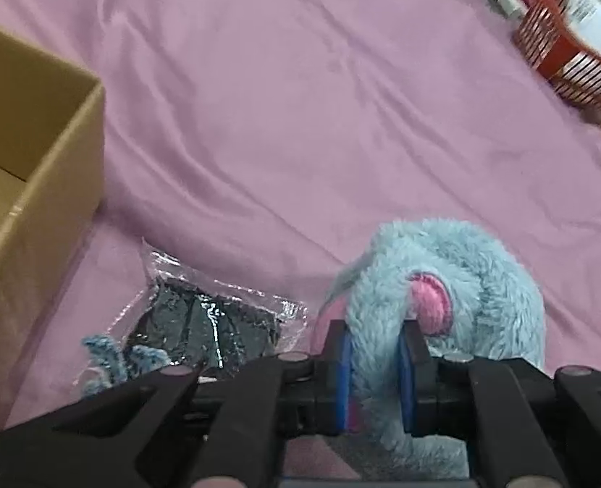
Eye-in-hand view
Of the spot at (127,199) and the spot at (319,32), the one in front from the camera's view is the spot at (127,199).
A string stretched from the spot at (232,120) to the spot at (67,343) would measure 164 millimeters.
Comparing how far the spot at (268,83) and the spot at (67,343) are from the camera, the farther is the spot at (268,83).
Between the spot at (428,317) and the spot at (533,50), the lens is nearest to the spot at (428,317).
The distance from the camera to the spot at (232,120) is 318 millimeters.
